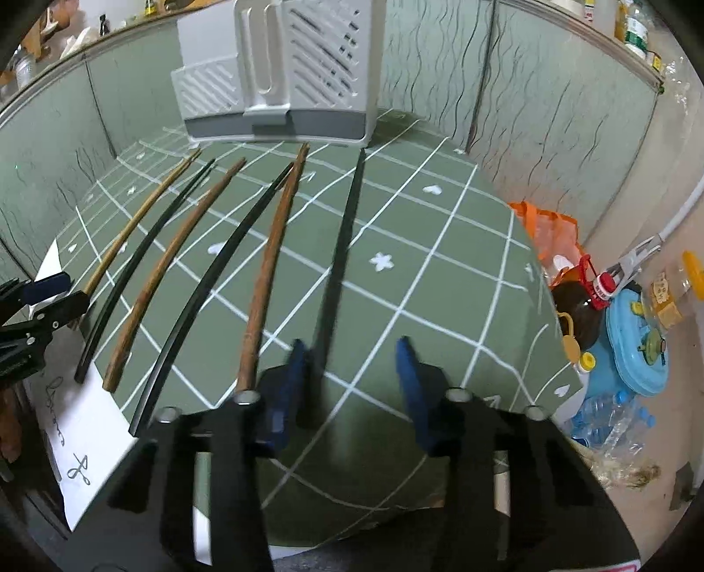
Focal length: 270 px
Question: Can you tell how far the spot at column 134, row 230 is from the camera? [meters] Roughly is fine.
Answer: 0.19 m

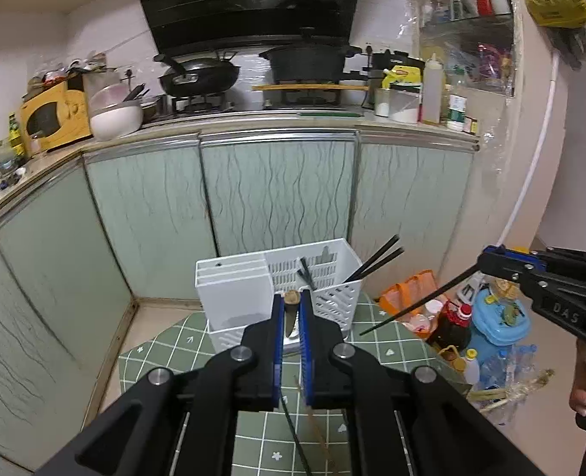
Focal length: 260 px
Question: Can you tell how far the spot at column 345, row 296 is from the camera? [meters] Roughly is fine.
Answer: 0.39 m

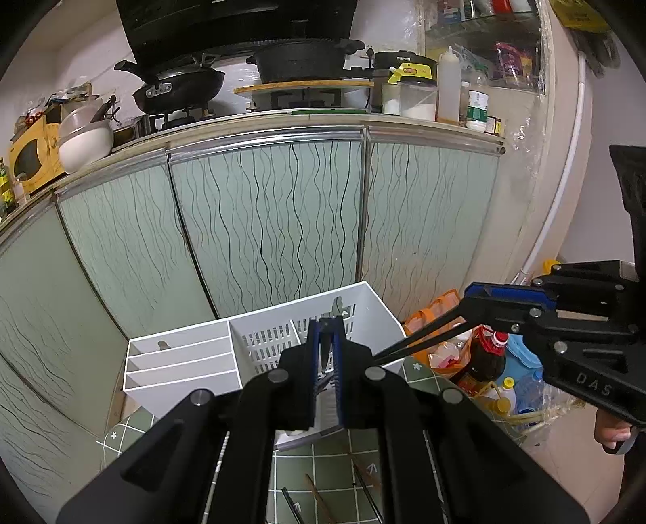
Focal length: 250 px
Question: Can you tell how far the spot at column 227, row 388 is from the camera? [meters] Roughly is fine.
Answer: 0.16 m

